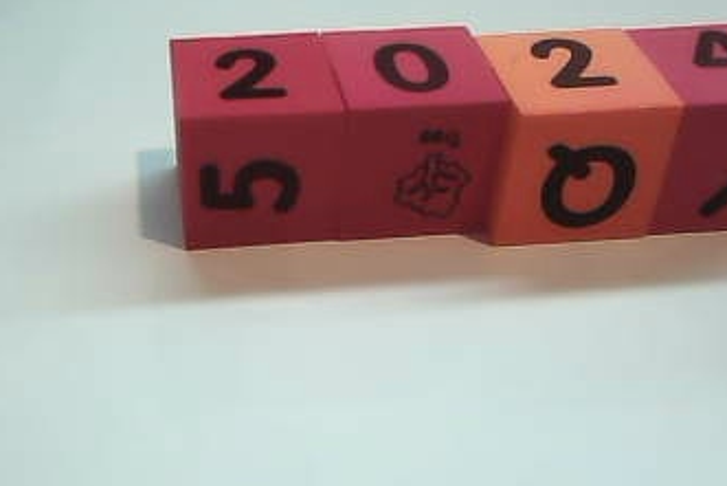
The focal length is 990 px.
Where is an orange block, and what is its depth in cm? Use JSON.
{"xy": [594, 124], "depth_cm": 30.0}
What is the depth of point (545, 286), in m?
0.310
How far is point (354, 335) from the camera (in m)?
0.293
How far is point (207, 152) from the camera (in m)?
0.301
